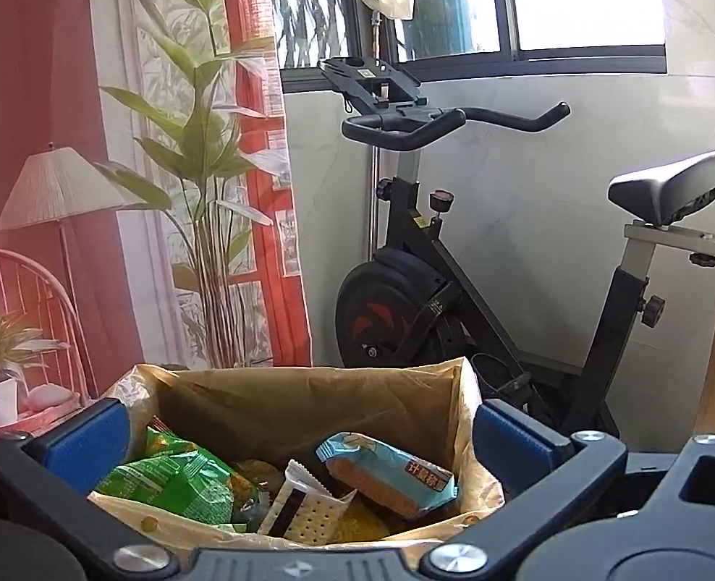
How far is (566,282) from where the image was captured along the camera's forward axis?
1242mm

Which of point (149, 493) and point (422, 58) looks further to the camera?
point (422, 58)

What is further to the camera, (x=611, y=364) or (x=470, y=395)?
(x=611, y=364)

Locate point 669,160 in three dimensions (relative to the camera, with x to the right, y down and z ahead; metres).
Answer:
(0.648, -0.257, 0.956)

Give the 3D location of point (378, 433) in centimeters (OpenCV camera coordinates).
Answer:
(1.9, 11.9, 44.3)

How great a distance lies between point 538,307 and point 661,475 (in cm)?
132.1

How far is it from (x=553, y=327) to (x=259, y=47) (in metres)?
0.95

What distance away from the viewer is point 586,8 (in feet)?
3.74

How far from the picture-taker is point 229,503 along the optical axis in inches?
14.28

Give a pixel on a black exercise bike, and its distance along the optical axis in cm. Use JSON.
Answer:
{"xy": [448, 301], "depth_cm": 118.7}

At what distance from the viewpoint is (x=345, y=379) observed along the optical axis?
1.457 feet

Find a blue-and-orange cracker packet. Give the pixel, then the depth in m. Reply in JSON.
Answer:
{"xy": [389, 472], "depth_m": 0.374}

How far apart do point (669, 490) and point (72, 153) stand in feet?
3.08

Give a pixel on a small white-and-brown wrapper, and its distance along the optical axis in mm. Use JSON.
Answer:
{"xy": [300, 507], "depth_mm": 350}

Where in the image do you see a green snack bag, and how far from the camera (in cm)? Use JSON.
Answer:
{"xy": [166, 482], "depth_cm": 35.2}

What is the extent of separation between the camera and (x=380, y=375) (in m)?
0.44

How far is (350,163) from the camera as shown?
5.259 feet

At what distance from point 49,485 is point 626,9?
4.568ft

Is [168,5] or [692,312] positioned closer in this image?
[168,5]

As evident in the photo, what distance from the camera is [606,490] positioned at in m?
0.08

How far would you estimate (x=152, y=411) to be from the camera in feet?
1.50

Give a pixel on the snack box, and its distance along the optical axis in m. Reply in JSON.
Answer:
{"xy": [303, 410], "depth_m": 0.452}
